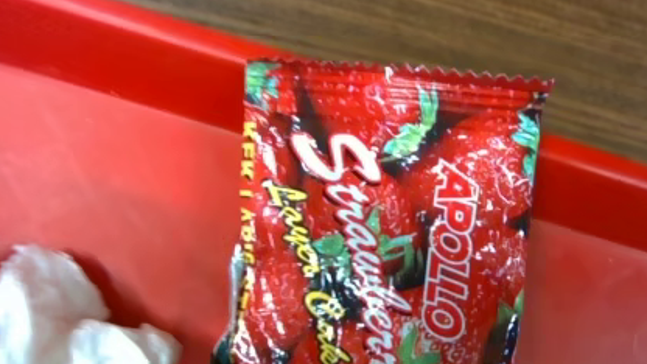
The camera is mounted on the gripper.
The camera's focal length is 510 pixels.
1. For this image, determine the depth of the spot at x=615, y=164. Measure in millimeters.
104 millimeters
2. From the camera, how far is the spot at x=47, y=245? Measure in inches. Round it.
4 inches
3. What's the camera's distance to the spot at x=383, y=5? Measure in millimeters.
128 millimeters
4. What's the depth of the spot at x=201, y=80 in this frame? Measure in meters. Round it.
0.11 meters
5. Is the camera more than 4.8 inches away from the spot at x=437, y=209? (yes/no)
no
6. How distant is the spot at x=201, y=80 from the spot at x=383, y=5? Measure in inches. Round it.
2 inches
